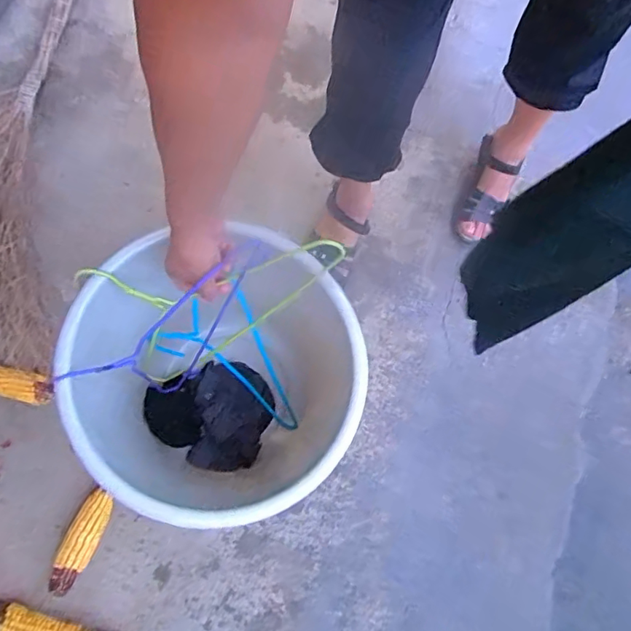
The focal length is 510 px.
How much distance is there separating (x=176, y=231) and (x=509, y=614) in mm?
810

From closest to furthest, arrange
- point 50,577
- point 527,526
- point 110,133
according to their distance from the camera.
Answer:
point 50,577, point 527,526, point 110,133

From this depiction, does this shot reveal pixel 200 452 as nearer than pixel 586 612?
Yes

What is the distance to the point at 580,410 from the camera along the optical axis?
0.962 meters

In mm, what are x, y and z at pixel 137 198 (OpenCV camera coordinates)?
(-345, -227, 979)

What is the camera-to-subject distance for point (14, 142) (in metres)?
0.879

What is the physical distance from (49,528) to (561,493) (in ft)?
2.824

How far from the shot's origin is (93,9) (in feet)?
3.316

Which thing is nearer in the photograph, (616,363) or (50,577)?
(50,577)

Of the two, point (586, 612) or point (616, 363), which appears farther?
point (616, 363)

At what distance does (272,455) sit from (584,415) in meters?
0.595

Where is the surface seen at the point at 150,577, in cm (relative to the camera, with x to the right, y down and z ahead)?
(-25.3, 40.1, 77.4)

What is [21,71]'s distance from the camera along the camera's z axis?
95.1cm

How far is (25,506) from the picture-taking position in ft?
2.556

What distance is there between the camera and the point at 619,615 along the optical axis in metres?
0.909

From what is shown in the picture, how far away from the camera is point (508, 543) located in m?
0.858

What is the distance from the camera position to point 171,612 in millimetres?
767

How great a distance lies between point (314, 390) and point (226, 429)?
0.517 ft

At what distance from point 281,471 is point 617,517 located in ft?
2.100

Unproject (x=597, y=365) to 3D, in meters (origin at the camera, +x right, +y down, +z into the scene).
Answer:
(0.560, 0.099, 1.003)

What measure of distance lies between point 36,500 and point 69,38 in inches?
33.72

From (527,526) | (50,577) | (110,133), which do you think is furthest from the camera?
(110,133)

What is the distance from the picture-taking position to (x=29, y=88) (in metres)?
0.937
